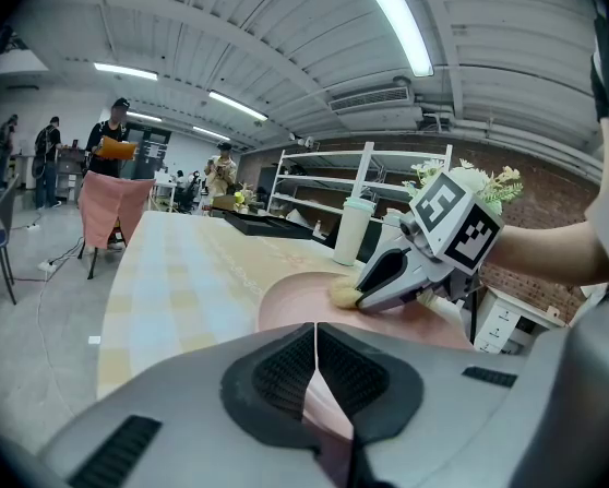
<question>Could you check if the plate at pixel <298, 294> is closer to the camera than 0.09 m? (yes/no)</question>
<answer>No</answer>
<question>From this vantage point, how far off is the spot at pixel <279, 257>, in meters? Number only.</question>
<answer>0.389</answer>
